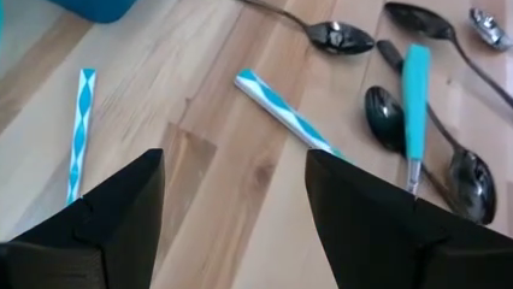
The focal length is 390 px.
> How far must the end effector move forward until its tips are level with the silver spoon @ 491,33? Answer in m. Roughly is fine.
0.29 m
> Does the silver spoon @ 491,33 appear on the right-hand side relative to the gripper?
yes
